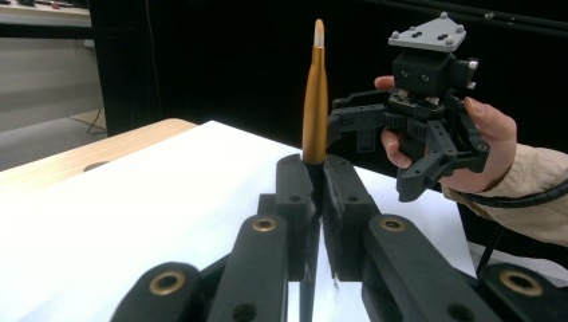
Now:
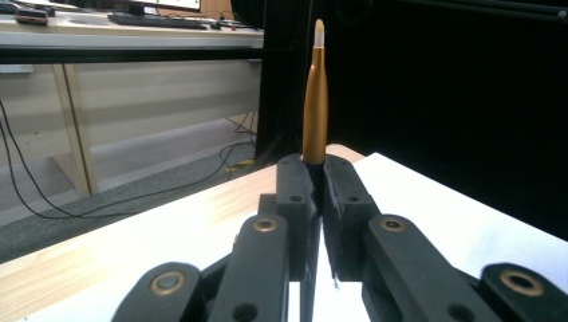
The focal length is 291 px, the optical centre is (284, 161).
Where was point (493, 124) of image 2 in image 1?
[330, 91]
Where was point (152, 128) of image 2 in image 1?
out of view
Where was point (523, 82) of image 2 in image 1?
[344, 53]
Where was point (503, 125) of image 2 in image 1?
[336, 92]
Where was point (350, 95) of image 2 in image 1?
[206, 78]
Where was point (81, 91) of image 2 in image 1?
out of view
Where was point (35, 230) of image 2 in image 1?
out of view
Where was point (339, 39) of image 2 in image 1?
[185, 19]
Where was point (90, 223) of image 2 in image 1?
out of view
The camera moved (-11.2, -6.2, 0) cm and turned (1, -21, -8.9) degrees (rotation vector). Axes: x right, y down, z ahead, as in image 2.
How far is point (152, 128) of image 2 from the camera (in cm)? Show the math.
Match in image 1: out of view, so can't triangulate
Estimated depth ≈ 149.2 cm
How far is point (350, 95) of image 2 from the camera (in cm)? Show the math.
Match in image 1: (206, 78)
Lens distortion: small
With the camera's turn undone = (206, 78) rotated by (-1, 21, 8.9) degrees = (327, 83)
Disparity in x = 327 − 350 = -23 px
Pixels from centre = 327 − 284 = 43 px
Depth = (focal length × move right − pixels from centre × move ahead) ÷ disparity = (291 × (-11.2) − 43 × 0) ÷ (-23) = (-3259.2 − 0) ÷ (-23) = -3259.2 ÷ (-23) = 141.7 cm
